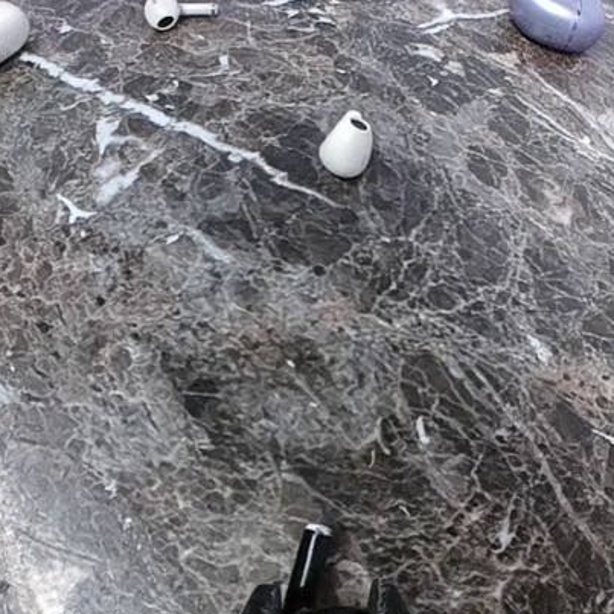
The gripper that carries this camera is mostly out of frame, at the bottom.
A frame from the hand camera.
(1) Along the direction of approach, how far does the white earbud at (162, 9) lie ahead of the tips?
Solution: around 6.5 inches
